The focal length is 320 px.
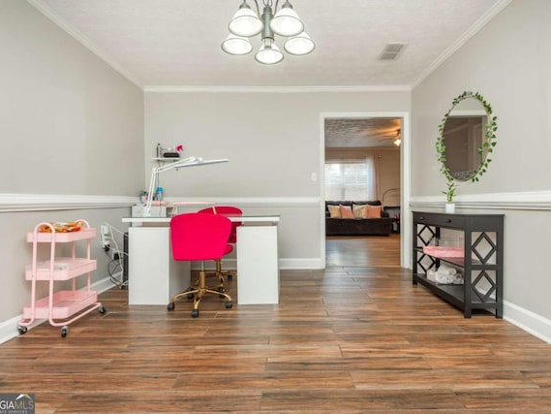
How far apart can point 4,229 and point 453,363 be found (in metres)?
2.84

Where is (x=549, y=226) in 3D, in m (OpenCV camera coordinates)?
(1.72, 0.12, 1.99)

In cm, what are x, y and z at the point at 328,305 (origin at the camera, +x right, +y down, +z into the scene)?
(45, 84, 272)

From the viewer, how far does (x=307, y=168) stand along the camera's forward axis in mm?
4300

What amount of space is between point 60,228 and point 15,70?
3.65 feet

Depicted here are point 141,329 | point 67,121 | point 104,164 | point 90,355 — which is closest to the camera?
point 90,355

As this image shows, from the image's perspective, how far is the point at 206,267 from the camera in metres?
4.43

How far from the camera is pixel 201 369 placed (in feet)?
5.53

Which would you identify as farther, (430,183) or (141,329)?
(430,183)

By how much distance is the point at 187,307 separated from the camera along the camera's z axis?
273 centimetres

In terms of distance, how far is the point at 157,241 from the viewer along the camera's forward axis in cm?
283

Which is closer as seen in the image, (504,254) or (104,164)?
(504,254)

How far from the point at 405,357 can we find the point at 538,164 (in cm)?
152

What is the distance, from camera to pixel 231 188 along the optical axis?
4.32 m

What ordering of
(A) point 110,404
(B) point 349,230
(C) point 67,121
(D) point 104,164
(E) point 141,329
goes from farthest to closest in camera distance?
(B) point 349,230
(D) point 104,164
(C) point 67,121
(E) point 141,329
(A) point 110,404

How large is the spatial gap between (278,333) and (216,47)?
8.61ft

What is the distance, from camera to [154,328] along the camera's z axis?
7.51ft

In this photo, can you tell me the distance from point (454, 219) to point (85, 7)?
3.29 m

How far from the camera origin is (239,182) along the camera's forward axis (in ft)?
14.2

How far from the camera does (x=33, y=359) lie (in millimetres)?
1842

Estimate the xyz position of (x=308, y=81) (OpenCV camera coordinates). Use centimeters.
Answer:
(41, -156, 402)

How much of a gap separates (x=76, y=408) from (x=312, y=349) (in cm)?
118

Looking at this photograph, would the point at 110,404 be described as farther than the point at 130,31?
No
